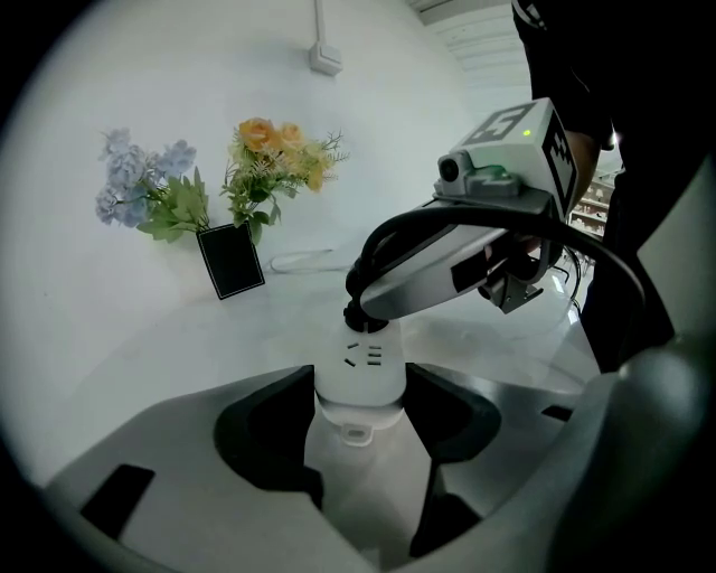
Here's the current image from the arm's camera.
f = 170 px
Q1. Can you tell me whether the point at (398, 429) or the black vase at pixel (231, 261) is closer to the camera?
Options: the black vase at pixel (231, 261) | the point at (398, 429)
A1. the point at (398, 429)

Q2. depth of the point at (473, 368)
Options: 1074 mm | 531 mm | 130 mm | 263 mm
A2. 130 mm

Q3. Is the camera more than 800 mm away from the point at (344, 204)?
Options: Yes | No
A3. No

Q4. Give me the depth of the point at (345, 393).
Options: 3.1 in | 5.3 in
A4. 3.1 in

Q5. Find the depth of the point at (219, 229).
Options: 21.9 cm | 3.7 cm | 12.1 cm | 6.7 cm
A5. 21.9 cm

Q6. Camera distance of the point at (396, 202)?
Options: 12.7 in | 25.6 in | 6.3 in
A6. 25.6 in

